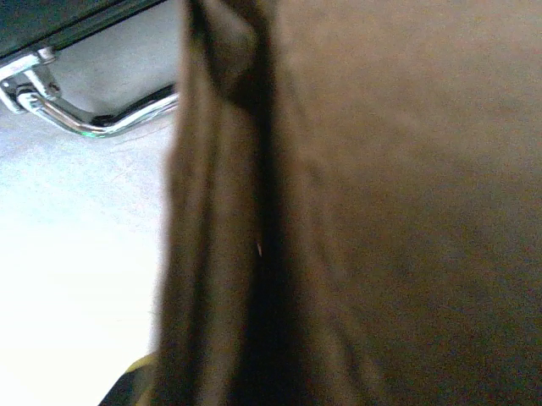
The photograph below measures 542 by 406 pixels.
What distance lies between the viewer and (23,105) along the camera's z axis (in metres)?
0.123

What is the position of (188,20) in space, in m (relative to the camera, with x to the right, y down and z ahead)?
(-0.031, -0.073, 0.131)

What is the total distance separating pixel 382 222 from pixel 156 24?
0.133 meters

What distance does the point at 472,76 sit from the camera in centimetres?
13.6

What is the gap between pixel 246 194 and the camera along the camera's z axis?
0.152 m

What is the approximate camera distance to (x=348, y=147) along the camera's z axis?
0.151 metres

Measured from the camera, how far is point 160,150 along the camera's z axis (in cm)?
16.0

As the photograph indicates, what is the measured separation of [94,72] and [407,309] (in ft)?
0.595

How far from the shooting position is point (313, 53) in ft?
0.440

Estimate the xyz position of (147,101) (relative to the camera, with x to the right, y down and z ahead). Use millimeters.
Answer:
(-50, -43, 140)

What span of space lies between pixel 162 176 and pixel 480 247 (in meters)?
0.159

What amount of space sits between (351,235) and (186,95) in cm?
10.1

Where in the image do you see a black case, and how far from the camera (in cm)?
(51,20), 8.9 cm

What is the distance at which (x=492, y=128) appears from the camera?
14.4 centimetres

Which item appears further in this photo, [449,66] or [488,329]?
[488,329]

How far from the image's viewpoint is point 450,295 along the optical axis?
160 mm

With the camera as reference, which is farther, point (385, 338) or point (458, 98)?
point (385, 338)

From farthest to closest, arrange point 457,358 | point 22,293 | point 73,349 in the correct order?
point 73,349
point 22,293
point 457,358
